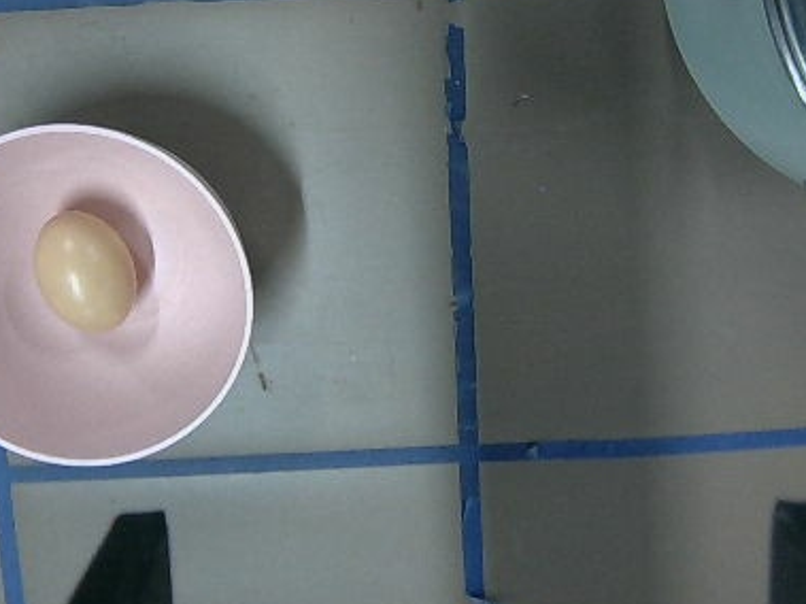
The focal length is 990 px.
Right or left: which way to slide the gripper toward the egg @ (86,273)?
left

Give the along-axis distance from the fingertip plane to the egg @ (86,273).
11.2 inches

